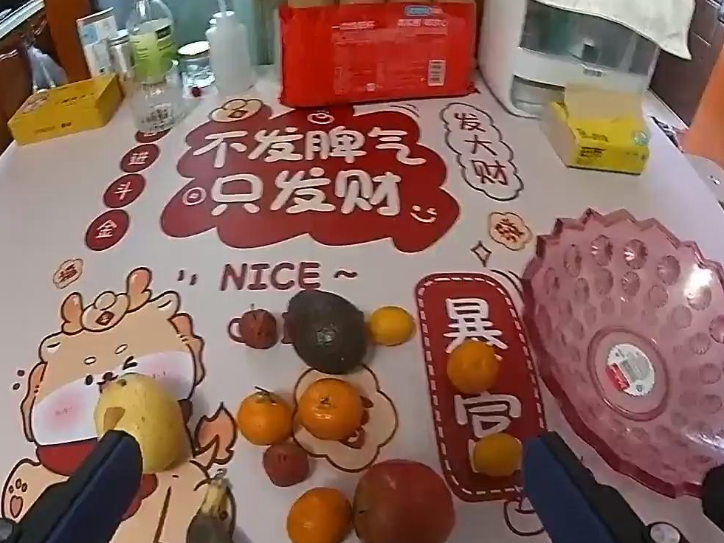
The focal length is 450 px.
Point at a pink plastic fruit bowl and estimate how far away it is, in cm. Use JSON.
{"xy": [654, 367], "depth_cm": 34.2}
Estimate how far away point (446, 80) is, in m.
0.589
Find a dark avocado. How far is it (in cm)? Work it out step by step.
Pixel: (327, 327)
Opposite edges: (285, 318), (368, 346)
Size in the image = √((368 - 285)² + (346 - 318)²) = 88 px
Actual size ≈ 6.5 cm
Distance = focal length × actual size / size in the image = 450 × 6.5 / 88 = 33.2 cm
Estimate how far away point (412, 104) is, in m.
0.601
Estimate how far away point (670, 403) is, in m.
0.319
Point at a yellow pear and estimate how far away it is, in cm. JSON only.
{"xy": [134, 404], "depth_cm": 27.8}
